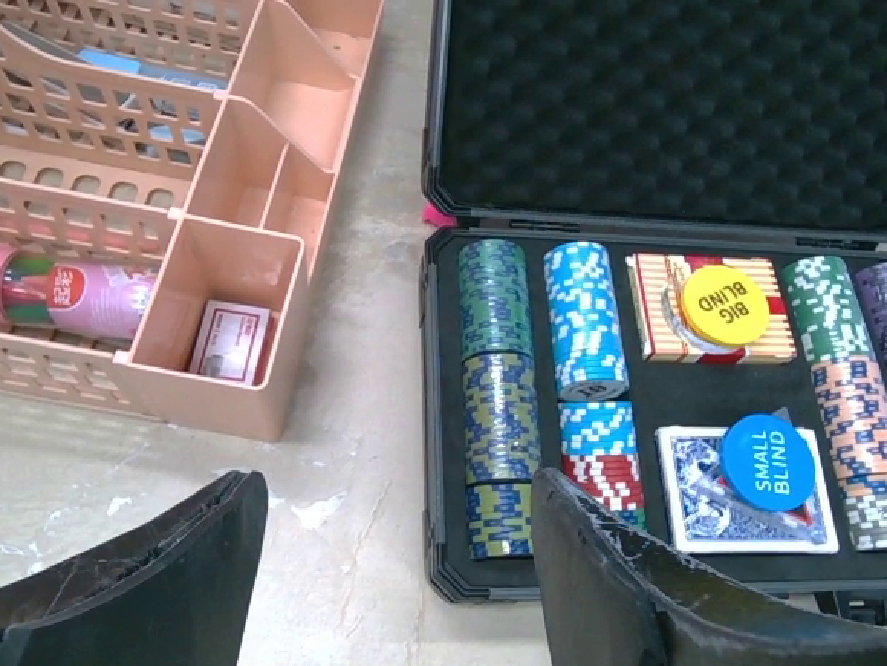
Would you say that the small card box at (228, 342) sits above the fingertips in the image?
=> yes
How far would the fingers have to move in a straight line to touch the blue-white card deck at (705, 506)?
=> about 0.243m
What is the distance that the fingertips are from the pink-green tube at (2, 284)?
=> about 0.304m
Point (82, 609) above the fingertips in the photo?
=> no
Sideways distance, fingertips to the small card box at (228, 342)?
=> left 0.108m
